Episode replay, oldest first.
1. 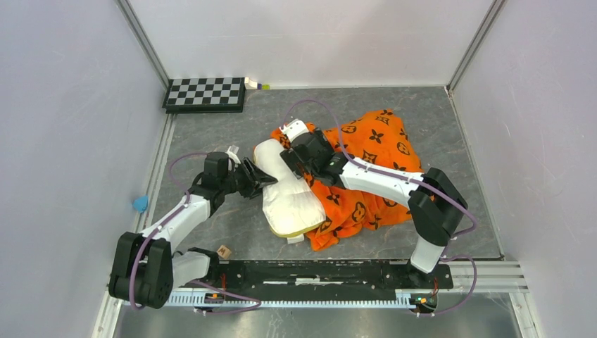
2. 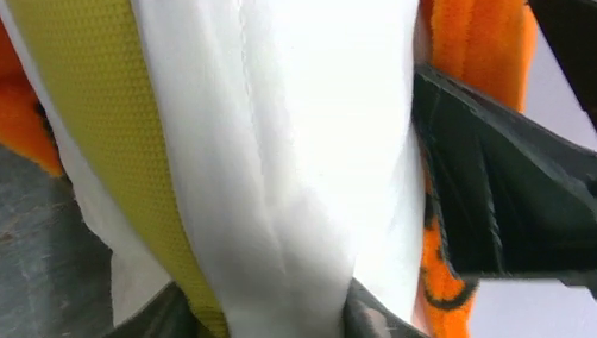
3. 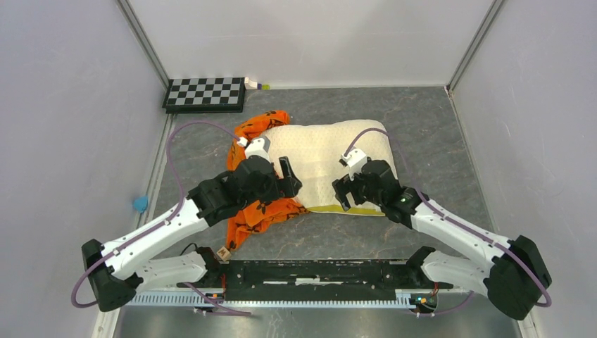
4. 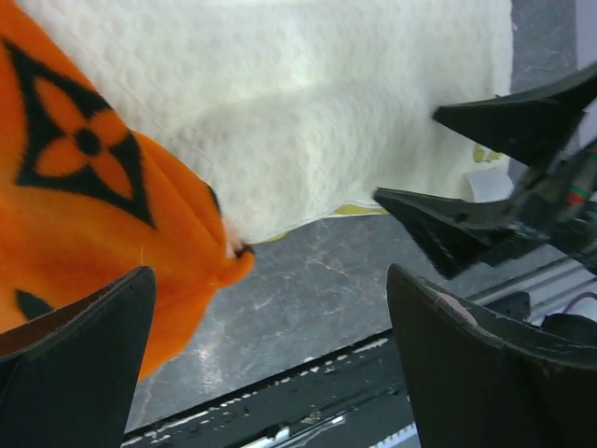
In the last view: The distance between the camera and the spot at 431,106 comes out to 33.8 cm.
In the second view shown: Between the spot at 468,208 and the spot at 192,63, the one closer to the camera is the spot at 192,63.
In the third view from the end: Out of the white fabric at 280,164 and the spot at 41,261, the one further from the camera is the spot at 41,261.
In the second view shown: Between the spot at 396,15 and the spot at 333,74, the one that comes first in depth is the spot at 333,74.
